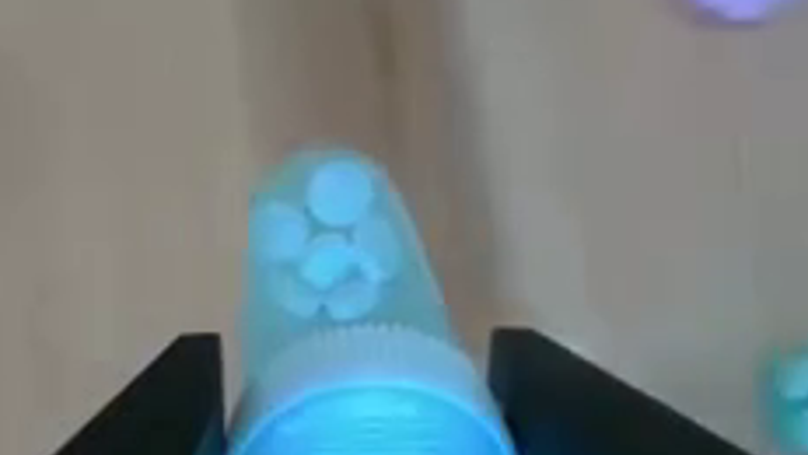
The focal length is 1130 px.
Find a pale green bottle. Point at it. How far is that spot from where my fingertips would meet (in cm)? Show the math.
Where the fingertips would meet: pixel (358, 387), depth ≈ 10.9 cm
Pale green bottle: pixel (362, 449), depth ≈ 9.4 cm
Ahead = object depth - fingertip depth = 9.4 - 10.9 = -1.5 cm
Right of the fingertips ≈ -0.1 cm
Down from the fingertips ≈ 0.3 cm
Total distance = sqrt(ahead^2 + right^2 + down^2) = sqrt((-1.5)^2 + (-0.1)^2 + 0.3^2) = 1.5 cm
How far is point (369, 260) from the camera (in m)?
0.14
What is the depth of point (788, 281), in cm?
22.4
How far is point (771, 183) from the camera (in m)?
0.23
